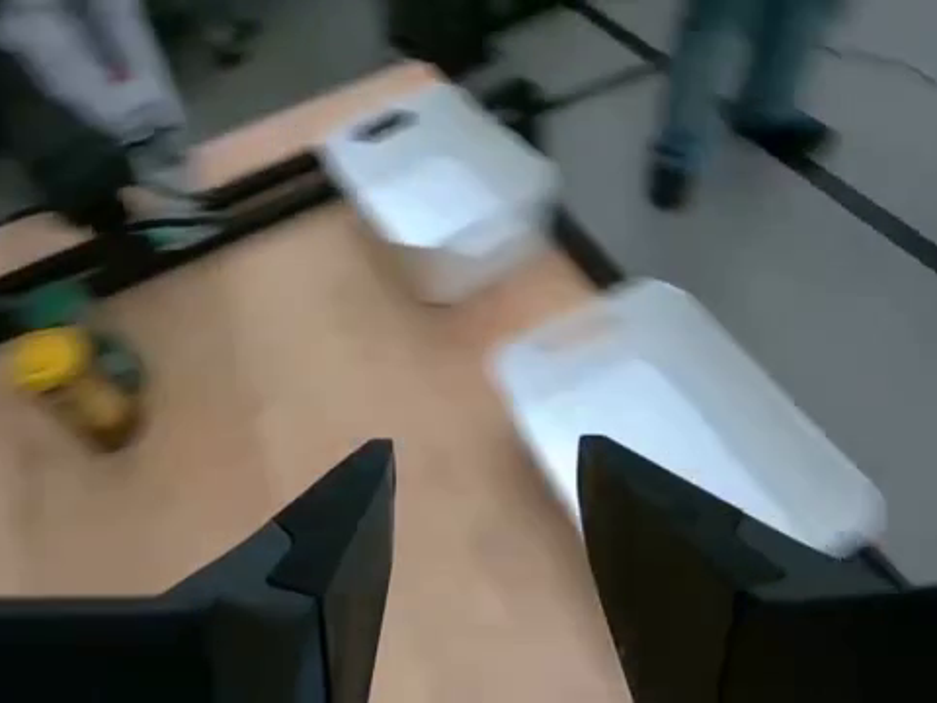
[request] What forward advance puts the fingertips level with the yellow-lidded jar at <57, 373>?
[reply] ~307 mm
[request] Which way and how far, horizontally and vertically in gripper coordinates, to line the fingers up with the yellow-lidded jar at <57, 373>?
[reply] left 263 mm, then down 109 mm
